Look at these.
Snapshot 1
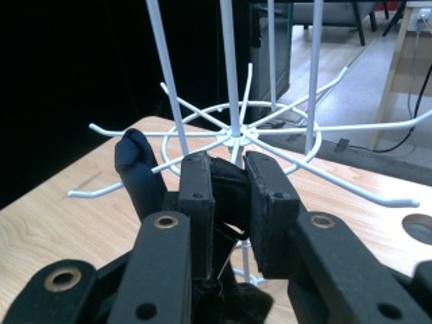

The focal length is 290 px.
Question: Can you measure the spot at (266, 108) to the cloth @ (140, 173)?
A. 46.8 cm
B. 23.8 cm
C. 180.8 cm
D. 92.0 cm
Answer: C.

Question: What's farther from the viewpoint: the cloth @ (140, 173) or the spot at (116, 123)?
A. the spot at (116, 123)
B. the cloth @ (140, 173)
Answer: A.

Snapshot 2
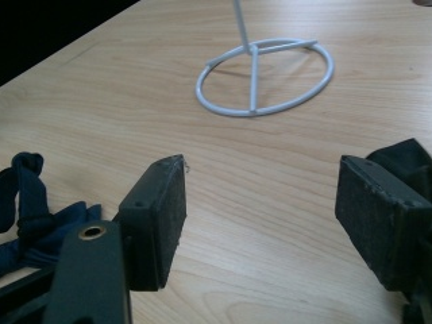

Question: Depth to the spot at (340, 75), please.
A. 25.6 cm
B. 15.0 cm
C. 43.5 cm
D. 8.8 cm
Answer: A.

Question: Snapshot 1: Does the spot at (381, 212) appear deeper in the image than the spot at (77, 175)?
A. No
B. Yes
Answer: A.

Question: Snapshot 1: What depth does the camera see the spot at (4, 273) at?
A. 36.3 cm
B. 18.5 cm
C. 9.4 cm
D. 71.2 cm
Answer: A.

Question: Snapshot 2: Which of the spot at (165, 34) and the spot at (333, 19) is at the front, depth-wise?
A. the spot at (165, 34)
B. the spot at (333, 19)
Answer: B.

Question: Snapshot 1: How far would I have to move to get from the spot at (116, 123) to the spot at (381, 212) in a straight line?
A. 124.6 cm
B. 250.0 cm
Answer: A.

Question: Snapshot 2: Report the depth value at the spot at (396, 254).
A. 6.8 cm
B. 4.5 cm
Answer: A.

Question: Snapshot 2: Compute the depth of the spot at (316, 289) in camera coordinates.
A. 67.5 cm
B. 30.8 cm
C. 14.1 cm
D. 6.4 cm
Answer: C.

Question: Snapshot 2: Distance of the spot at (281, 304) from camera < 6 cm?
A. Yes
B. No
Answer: B.

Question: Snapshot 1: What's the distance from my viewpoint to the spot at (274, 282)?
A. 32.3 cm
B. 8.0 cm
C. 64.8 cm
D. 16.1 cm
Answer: A.

